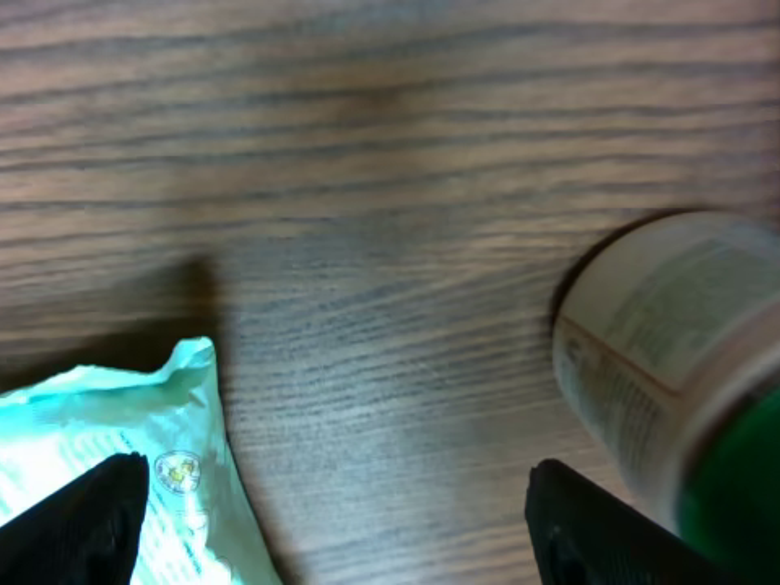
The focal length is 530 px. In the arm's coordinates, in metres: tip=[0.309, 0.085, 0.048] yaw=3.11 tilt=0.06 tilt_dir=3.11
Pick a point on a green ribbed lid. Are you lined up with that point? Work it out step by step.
Green ribbed lid: pixel (772, 498)
Spot straight below the gripper: (328, 332)
Offset right in the image: about 0.068 m
Offset up in the image: about 0.007 m, ignoring height (the point only appears below the landing spot because of the viewpoint)
Image right, in the arm's axes = (cos(yaw), sin(yaw)) = (cos(3.11), sin(3.11)) = (-1.000, 0.032)
Image up, in the arm's axes = (-sin(yaw), cos(yaw)) = (-0.032, -1.000)
Move = offset right * image right + offset up * image up = 0.068 * (-1.000, 0.032) + 0.007 * (-0.032, -1.000) = (-0.068, -0.005) m
Target = tip + move = (0.309, 0.085) + (-0.068, -0.005) = (0.241, 0.080) m
Length of the move = sqrt((-0.068)^2 + (-0.005)^2) = 0.068 m
Lined up (within 0.02 m)? 0.068 >= 0.02, so no
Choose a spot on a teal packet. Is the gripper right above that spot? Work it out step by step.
Teal packet: pixel (17, 444)
Spot straight below the gripper: (328, 332)
Offset right in the image: about -0.077 m
Offset up in the image: about -0.015 m
Image right, in the arm's axes = (cos(yaw), sin(yaw)) = (cos(3.11), sin(3.11)) = (-1.000, 0.032)
Image up, in the arm's axes = (-sin(yaw), cos(yaw)) = (-0.032, -1.000)
Move = offset right * image right + offset up * image up = -0.077 * (-1.000, 0.032) + (-0.015) * (-0.032, -1.000) = (0.077, 0.013) m
Target = tip + move = (0.309, 0.085) + (0.077, 0.013) = (0.386, 0.098) m
Length of the move = sqrt(0.077^2 + 0.013^2) = 0.078 m
Lined up (within 0.02 m)? 0.078 >= 0.02, so no
